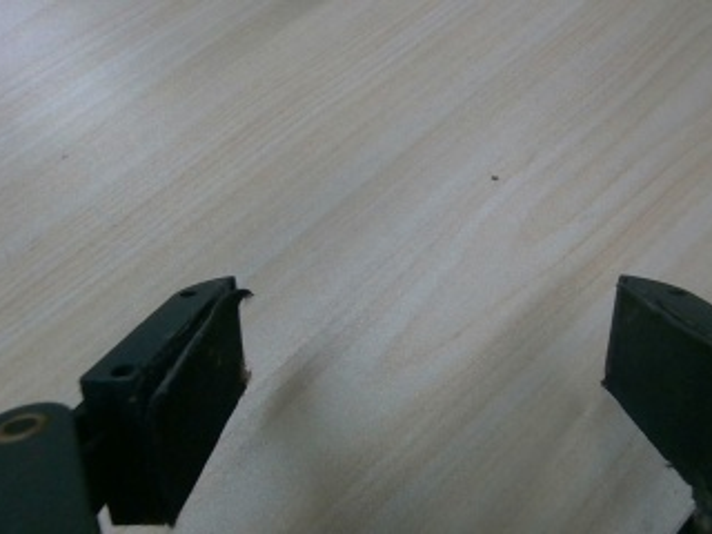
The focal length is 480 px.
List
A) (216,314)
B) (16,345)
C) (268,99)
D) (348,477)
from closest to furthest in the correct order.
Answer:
(216,314), (348,477), (16,345), (268,99)

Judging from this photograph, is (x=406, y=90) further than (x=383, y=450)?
Yes

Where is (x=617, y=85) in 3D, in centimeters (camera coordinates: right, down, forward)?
(8.2, -5.7, 14.6)

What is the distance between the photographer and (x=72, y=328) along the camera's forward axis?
0.136 metres

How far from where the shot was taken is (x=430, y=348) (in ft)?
0.401

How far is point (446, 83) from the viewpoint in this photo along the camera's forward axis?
6.04 inches

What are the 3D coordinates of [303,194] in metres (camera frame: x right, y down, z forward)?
(-0.015, -0.021, 0.144)

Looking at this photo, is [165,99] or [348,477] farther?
[165,99]

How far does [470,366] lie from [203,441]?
0.066 m

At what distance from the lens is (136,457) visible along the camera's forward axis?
0.066 metres

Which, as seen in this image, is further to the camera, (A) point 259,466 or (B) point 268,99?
(B) point 268,99

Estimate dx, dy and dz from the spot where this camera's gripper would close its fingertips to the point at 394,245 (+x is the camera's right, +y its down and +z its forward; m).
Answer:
(-0.006, -0.013, 0.021)

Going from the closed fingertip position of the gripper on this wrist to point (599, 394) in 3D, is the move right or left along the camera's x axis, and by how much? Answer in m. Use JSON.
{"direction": "right", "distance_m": 0.042}

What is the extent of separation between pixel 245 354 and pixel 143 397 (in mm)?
62

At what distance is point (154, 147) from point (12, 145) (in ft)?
0.159

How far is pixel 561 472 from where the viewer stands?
10.8cm

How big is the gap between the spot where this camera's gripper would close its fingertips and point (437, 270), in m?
0.019

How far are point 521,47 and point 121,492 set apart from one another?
161 millimetres

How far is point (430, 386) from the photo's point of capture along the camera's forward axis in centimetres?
11.8

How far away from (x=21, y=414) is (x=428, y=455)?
8.1 centimetres

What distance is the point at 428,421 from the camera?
115 millimetres

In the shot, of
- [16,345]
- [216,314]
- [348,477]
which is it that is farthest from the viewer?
[16,345]

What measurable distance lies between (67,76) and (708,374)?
0.661 ft

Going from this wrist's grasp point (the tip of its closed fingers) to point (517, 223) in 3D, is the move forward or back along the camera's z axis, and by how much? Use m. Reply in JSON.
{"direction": "forward", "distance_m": 0.020}

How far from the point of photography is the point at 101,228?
0.483ft

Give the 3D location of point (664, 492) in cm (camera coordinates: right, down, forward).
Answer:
(6.9, 5.1, 10.3)

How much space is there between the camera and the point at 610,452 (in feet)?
0.354
